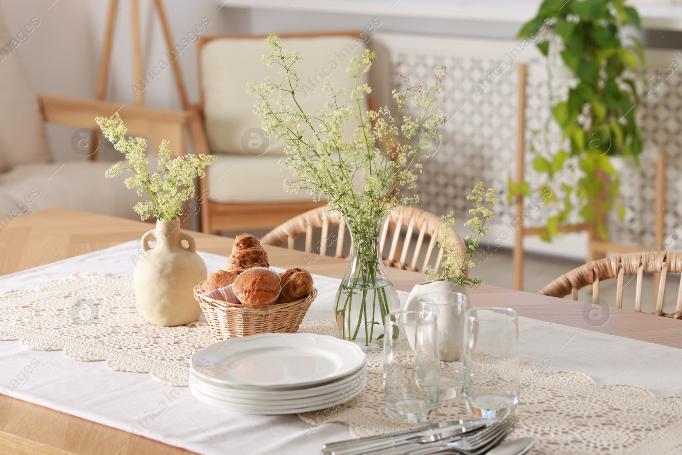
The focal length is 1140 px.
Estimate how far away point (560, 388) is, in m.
1.529
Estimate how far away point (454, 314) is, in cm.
154.8
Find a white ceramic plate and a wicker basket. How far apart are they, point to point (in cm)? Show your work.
White ceramic plate: at (278, 361), depth ~ 157.1 cm
Wicker basket: at (252, 316), depth ~ 163.2 cm
Offset in the image plane ~ 7.1 cm
Depth offset = 163.2 - 157.1 = 6.1 cm
Distance = sqrt(offset in the image plane**2 + depth offset**2) = sqrt(7.1**2 + 6.1**2) = 9.4 cm
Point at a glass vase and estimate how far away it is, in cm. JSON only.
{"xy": [365, 288], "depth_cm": 162.0}
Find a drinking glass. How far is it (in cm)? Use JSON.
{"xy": [492, 361], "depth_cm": 140.3}
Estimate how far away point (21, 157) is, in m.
3.749
